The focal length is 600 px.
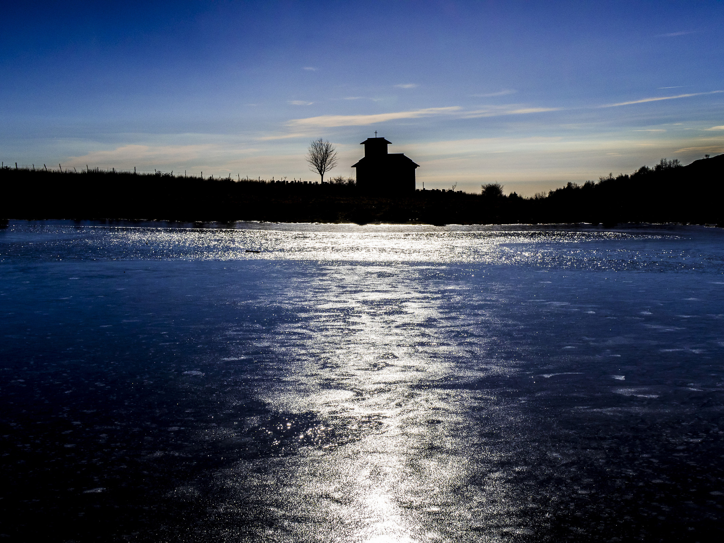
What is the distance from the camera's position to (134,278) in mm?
11550

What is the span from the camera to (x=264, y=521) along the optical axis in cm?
294

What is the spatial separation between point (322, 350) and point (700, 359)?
12.1ft

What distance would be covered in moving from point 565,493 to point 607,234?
22.9 metres

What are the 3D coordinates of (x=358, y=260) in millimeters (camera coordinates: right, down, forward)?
(-81, -263, 14845)

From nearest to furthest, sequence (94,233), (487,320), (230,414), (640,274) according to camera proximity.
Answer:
(230,414) → (487,320) → (640,274) → (94,233)

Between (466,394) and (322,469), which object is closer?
(322,469)

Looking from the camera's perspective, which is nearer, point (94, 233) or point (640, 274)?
point (640, 274)

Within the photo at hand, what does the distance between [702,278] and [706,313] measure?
3769mm

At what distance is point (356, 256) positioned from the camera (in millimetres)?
15942

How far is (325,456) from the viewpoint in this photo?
3.64 meters

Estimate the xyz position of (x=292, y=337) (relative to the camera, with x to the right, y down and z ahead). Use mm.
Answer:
(-778, 740, 6745)

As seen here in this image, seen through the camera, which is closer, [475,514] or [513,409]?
[475,514]

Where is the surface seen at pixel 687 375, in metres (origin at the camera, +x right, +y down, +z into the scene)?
(2.85, 0.91, 5.19)

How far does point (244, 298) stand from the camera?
9.32m

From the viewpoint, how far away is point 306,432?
13.2ft

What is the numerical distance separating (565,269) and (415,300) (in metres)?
5.20

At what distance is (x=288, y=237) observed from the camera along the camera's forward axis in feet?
75.7

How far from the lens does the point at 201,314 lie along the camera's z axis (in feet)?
26.5

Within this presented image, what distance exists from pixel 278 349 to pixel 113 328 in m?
2.36

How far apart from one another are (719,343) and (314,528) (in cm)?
526

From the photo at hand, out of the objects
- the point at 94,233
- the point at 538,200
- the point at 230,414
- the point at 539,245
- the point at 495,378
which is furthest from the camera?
the point at 538,200

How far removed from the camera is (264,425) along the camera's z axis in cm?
419
